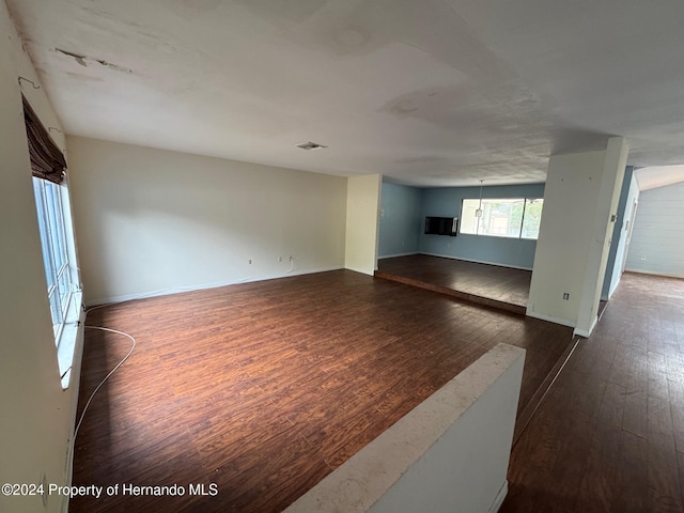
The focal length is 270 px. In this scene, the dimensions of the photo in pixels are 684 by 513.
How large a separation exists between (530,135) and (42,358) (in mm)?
4157

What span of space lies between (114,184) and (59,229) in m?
1.36

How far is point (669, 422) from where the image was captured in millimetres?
2092

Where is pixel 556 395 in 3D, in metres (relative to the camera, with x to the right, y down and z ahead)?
(1.88, 1.22, 2.39)

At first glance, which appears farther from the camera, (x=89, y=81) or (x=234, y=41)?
(x=89, y=81)

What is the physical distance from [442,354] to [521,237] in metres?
6.02

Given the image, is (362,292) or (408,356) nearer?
(408,356)

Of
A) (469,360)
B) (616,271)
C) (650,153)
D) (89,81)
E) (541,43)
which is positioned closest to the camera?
(541,43)

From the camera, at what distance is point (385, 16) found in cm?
118

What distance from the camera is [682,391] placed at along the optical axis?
8.07 feet

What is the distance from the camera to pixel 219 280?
5.20 meters

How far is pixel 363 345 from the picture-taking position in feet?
10.3

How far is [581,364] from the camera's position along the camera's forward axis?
9.48ft

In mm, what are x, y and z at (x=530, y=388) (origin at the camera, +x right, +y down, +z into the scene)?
(1720, 1203, 2488)

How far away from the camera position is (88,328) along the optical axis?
3.31 m

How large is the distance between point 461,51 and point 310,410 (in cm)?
251

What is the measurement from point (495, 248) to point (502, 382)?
25.1 ft

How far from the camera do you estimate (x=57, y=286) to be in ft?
8.08

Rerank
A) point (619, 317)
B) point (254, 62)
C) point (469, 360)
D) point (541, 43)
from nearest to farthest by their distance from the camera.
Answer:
point (541, 43) < point (254, 62) < point (469, 360) < point (619, 317)

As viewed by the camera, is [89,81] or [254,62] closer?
[254,62]

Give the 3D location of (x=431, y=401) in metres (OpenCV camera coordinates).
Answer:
(0.33, 0.53, 1.00)

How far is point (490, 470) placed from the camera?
1.34 m

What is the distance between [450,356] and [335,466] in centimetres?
179
